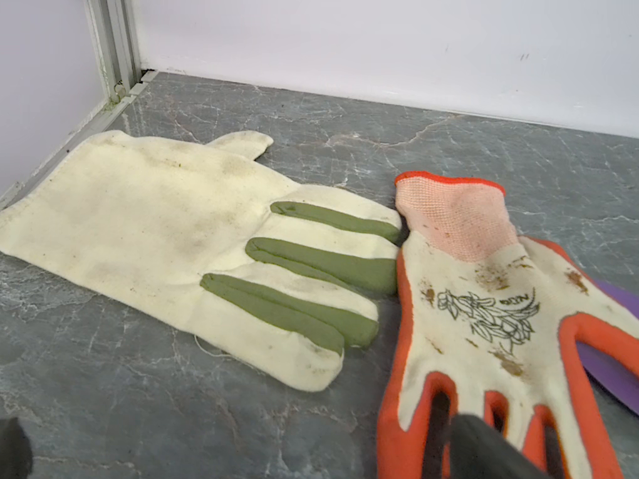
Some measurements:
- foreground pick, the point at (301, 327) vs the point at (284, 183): point at (301, 327)
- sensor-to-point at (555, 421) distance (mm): 204
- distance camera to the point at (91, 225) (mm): 257
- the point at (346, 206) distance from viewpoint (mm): 290
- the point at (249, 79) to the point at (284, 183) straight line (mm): 188
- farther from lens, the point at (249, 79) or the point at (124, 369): point at (249, 79)
